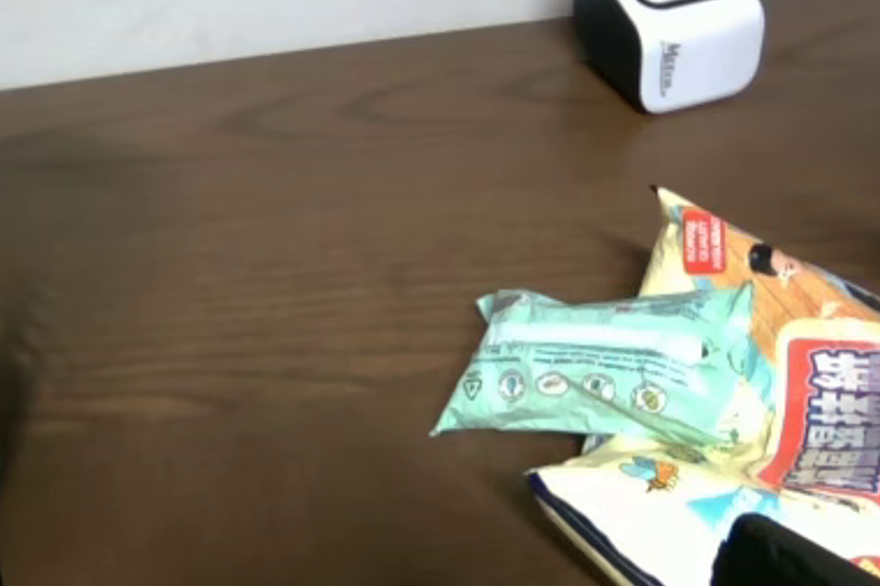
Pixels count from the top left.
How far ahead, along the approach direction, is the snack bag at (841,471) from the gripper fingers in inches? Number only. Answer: 5.2
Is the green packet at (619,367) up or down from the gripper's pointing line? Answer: down
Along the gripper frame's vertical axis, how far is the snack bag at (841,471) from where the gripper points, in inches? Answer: down 3.8
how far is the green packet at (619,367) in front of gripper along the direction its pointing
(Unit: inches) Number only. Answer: 6.8
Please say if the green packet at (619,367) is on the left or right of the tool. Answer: right
